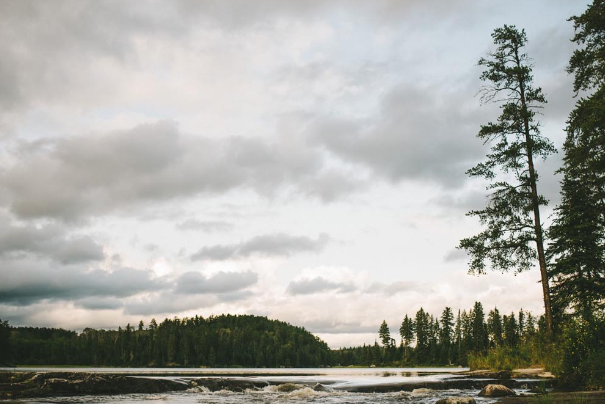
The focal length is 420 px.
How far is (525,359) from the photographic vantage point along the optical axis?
95.4 feet

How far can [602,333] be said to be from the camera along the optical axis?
1828cm

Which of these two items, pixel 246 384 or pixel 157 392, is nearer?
pixel 157 392

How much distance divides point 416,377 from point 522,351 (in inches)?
492

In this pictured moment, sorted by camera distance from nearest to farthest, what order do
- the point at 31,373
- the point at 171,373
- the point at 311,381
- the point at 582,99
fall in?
1. the point at 31,373
2. the point at 582,99
3. the point at 311,381
4. the point at 171,373

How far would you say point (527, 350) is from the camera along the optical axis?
95.1 feet

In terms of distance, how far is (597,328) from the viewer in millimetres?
18148

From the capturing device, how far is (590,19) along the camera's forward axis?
24.0 m

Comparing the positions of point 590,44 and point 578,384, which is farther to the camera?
point 590,44

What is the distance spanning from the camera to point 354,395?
2048 centimetres

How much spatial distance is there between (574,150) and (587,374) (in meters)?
12.6

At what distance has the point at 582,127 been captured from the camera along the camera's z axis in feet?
73.4

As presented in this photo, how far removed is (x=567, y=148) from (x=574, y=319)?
10.4 metres

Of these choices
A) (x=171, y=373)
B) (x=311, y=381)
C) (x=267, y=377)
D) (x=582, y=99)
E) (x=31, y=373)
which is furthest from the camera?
(x=171, y=373)

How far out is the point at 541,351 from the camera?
2743cm

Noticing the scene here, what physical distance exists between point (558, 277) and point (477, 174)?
10.5 m

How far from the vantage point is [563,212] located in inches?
1498

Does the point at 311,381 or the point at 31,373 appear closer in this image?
the point at 31,373

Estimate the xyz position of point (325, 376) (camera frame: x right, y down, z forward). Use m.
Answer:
(2.40, 19.56, 46.29)

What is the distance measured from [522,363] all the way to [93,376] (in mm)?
26854

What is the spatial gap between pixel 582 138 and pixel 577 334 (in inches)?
411

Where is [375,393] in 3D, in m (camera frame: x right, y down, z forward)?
(3.74, 10.06, 21.89)

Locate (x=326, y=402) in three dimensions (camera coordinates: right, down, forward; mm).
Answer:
(950, 8383, 17243)
